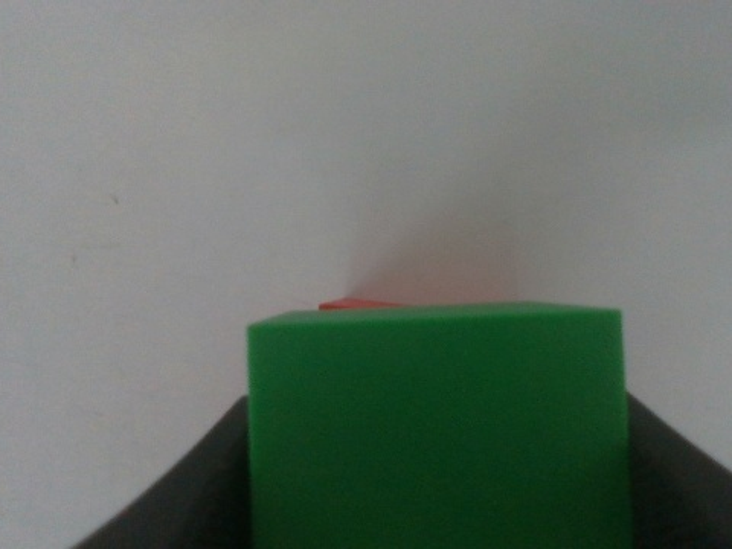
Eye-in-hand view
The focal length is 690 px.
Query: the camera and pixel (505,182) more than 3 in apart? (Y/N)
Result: Y
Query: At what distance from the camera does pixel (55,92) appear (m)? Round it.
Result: It's roughly 0.20 m from the lens.
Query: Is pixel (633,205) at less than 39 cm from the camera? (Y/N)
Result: Y
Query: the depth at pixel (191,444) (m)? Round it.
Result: 0.19 m or so.
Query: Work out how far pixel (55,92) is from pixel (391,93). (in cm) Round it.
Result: Somewhere around 9 cm.
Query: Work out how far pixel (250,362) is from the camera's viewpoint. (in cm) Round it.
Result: The camera is 10 cm from pixel (250,362).
